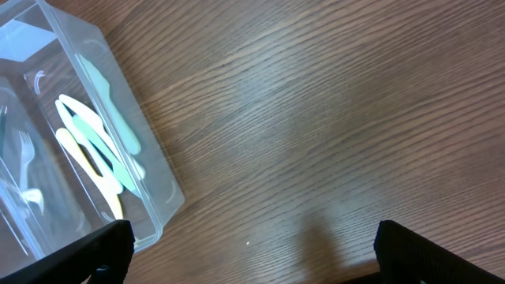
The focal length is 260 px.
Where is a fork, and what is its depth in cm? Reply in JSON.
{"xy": [27, 144], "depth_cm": 42.8}
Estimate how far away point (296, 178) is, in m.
0.359
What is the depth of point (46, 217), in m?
0.448
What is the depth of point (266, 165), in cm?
36.3
